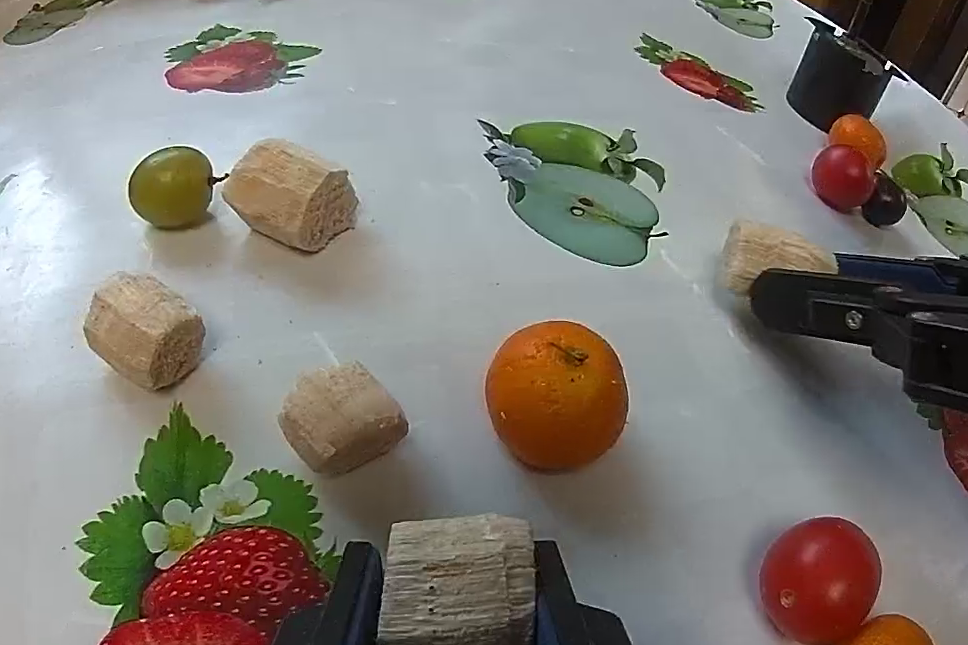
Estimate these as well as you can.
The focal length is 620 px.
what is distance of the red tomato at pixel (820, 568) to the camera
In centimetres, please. about 12 cm
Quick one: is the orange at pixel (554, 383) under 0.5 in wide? no
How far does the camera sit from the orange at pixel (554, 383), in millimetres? about 132 mm
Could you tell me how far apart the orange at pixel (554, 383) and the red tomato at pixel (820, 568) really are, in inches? about 3 in
